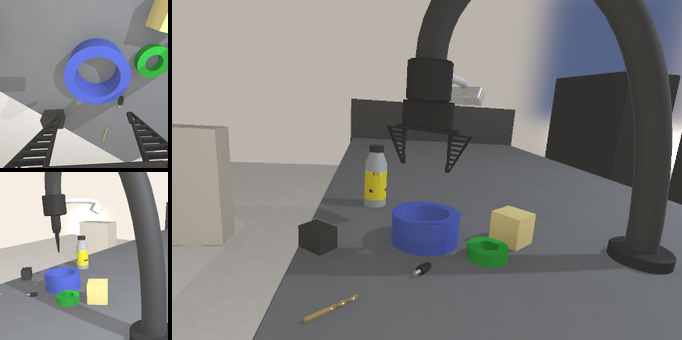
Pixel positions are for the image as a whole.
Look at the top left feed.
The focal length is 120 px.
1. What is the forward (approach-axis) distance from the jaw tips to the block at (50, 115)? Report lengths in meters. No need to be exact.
Roughly 0.10 m
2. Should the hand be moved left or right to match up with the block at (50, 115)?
Left
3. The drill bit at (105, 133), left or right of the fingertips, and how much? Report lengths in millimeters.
Right by 34 mm
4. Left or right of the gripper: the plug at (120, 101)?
Right
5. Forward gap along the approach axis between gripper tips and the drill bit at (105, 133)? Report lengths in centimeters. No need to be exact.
Roughly 11 cm
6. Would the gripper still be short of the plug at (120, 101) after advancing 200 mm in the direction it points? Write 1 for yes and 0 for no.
0
